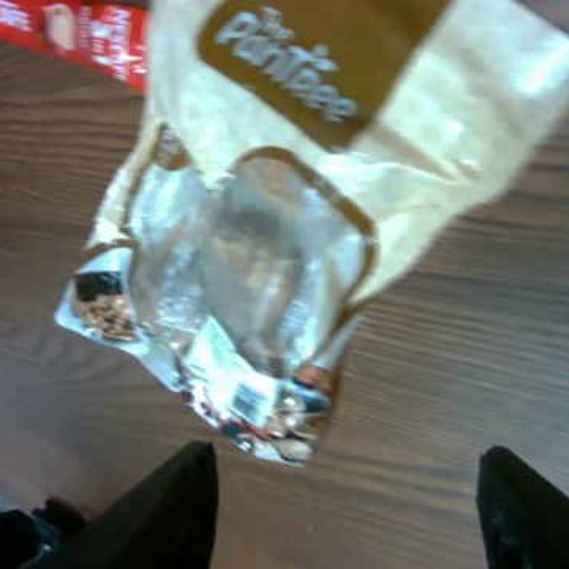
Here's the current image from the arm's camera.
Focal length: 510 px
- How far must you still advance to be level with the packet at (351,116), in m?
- 0.093 metres.
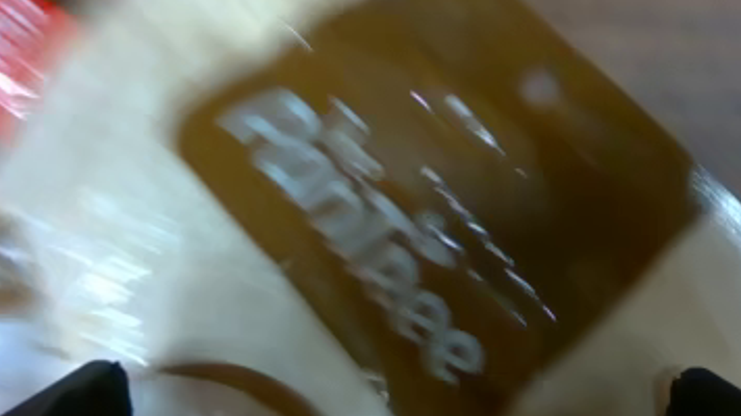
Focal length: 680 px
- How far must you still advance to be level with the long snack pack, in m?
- 0.021 metres.
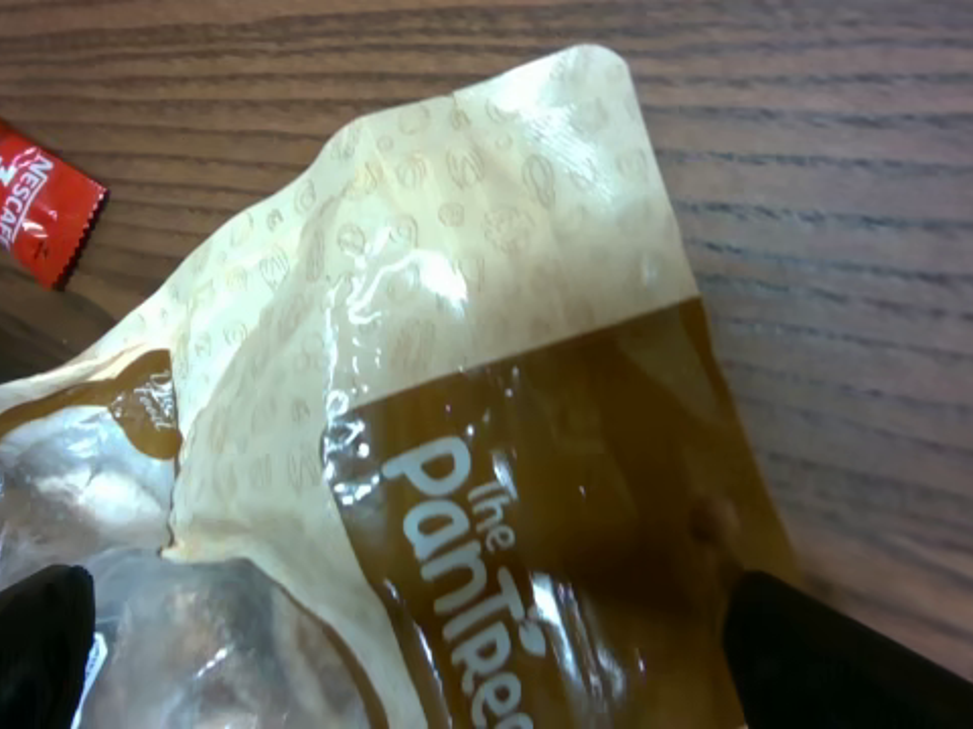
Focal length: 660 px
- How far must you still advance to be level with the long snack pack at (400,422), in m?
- 0.029 metres.
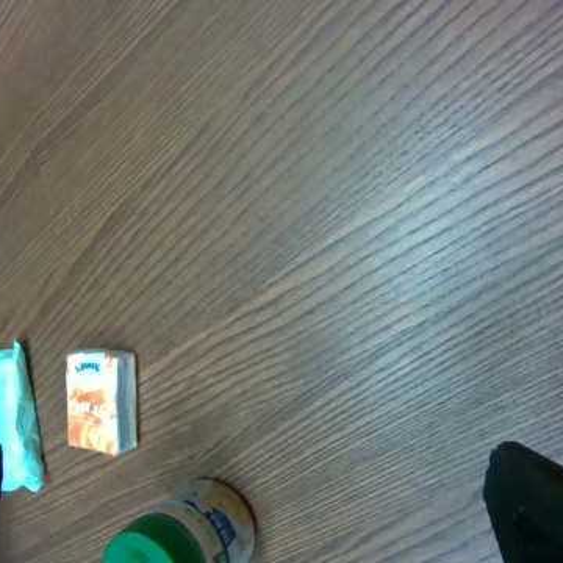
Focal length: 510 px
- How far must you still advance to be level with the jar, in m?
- 0.144 metres.
